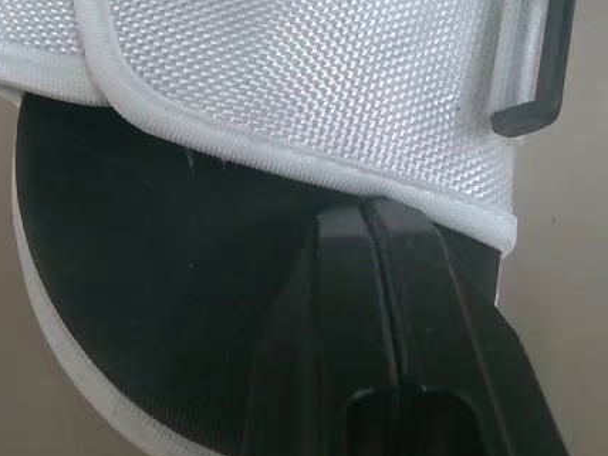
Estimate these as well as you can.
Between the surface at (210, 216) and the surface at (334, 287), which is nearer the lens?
Of the surface at (334, 287) and the surface at (210, 216), nearest the camera position is the surface at (334, 287).
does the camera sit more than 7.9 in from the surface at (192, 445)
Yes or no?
No.
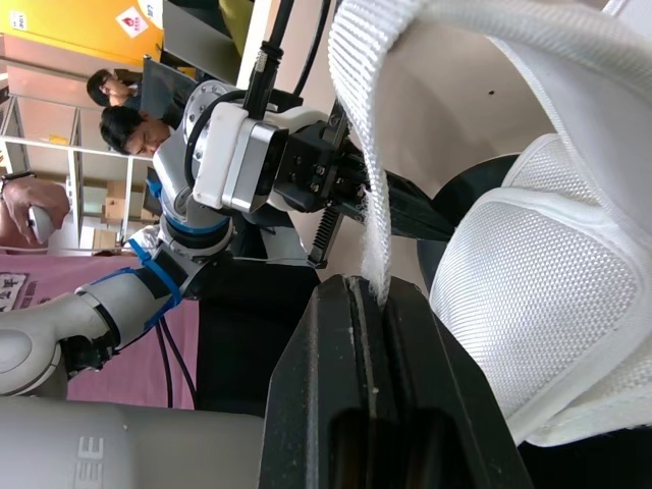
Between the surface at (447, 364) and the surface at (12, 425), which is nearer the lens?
Of the surface at (12, 425) and the surface at (447, 364), nearest the camera position is the surface at (447, 364).
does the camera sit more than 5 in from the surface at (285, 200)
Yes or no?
Yes.
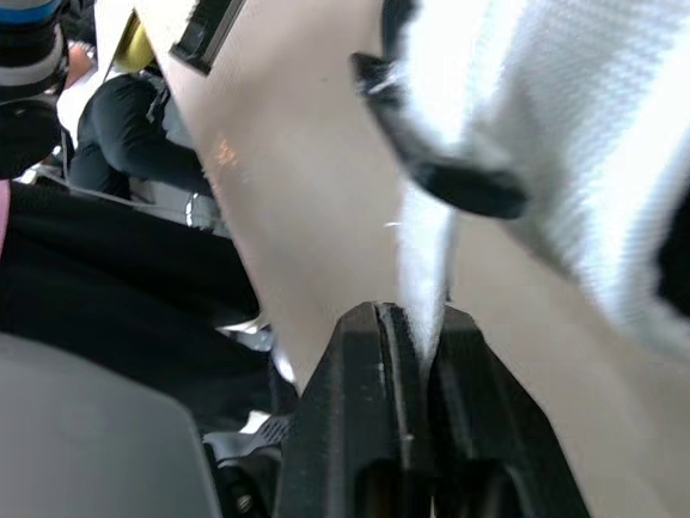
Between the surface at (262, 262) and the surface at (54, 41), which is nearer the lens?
Of the surface at (54, 41) and the surface at (262, 262), nearest the camera position is the surface at (262, 262).
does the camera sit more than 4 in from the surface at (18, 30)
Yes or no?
Yes.
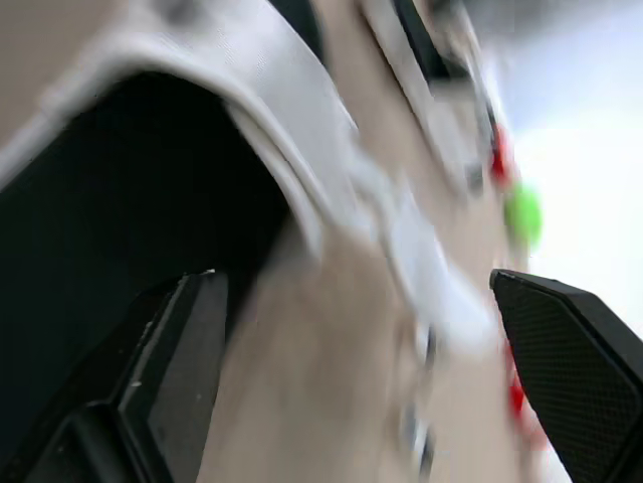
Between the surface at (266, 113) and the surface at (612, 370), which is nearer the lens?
Of the surface at (612, 370) and the surface at (266, 113), nearest the camera position is the surface at (612, 370).
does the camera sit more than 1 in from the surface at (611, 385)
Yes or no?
Yes.
